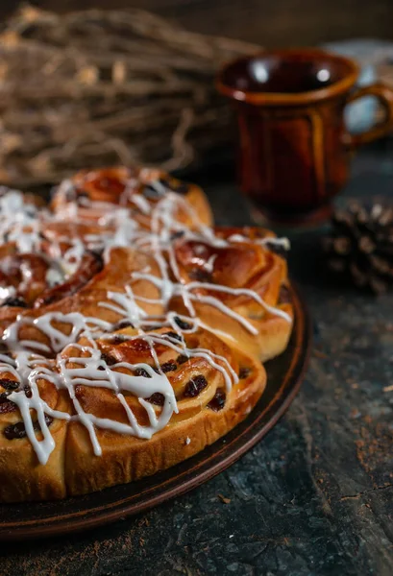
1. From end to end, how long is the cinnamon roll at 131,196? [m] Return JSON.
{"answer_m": 0.085}
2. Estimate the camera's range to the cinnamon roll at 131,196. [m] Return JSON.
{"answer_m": 0.554}
